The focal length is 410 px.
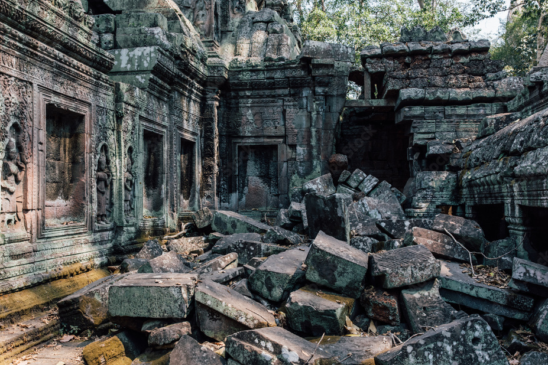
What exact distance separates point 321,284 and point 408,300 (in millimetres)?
759

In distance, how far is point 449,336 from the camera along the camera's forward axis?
256 cm

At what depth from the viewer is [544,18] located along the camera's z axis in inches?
561

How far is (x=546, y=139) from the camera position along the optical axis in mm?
3985

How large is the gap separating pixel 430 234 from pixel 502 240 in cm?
78

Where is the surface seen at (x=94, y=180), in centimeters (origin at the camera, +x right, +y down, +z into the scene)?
(-229, -3, 522)

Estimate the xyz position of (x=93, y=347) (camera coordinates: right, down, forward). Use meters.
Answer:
(-1.39, 1.27, 3.17)

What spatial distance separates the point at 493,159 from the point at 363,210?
2.29 metres

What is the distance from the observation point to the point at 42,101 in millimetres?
4339

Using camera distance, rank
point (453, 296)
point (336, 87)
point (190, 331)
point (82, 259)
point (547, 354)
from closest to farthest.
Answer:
point (547, 354) → point (190, 331) → point (453, 296) → point (82, 259) → point (336, 87)

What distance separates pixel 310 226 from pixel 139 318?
2.69m

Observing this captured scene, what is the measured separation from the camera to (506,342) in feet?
10.8

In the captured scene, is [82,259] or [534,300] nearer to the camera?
[534,300]

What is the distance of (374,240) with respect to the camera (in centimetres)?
517

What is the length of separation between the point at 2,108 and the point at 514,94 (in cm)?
911

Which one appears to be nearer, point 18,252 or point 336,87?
point 18,252

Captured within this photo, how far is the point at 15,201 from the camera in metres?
3.99

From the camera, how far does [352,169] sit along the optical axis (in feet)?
37.8

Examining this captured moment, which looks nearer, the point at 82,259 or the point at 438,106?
the point at 82,259

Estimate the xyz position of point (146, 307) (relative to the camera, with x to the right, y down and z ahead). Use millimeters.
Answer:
(-1024, 1003, 3298)

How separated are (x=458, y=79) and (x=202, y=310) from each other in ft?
26.4

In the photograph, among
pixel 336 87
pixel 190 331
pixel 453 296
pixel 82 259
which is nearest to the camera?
pixel 190 331

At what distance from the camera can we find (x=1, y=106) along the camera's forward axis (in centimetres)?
379
